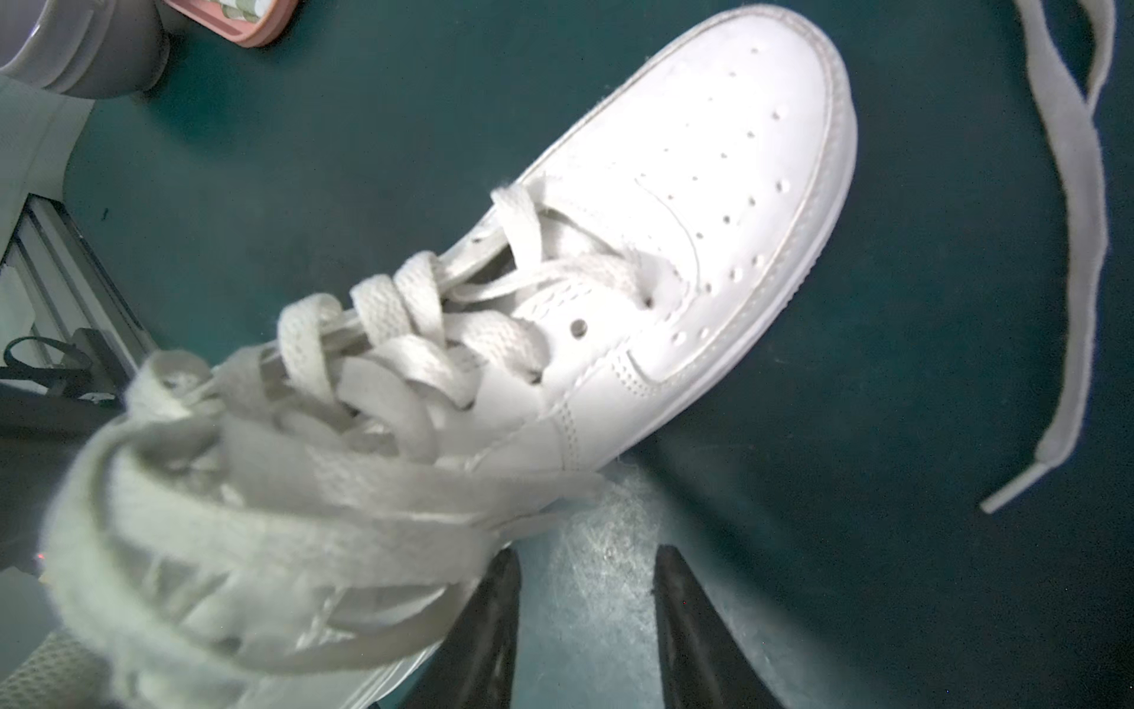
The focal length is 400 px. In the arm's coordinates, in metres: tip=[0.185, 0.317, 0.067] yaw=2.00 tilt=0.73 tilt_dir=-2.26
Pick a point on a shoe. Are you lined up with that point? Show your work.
Shoe: pixel (191, 525)
Where the gripper would land if lowered vertically: (574, 576)
Error right in the image: about -0.058 m
Error up in the image: about 0.015 m
Image right, in the arm's axes = (cos(yaw), sin(yaw)) = (cos(2.00), sin(2.00)) = (-0.416, 0.909)
Image up, in the arm's axes = (-sin(yaw), cos(yaw)) = (-0.909, -0.416)
Move = error right * image right + error up * image up = -0.058 * (-0.416, 0.909) + 0.015 * (-0.909, -0.416) = (0.010, -0.059) m
Goal = tip + move = (0.185, 0.317) + (0.010, -0.059) = (0.195, 0.258) m
Length of the move = sqrt(0.010^2 + (-0.059)^2) = 0.060 m
Lined up (within 0.02 m)? 0.060 >= 0.02, so no
